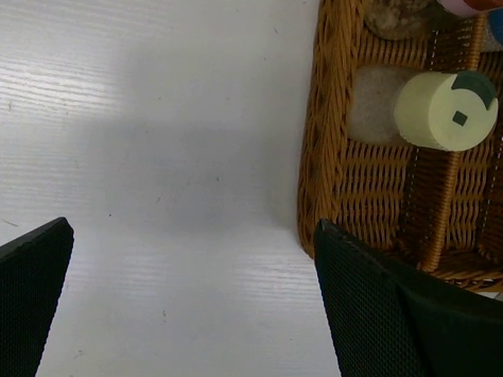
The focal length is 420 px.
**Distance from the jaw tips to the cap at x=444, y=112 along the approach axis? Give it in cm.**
Approx. 10.0 centimetres.

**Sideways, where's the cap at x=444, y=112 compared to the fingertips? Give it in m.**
Looks like 0.142 metres right.

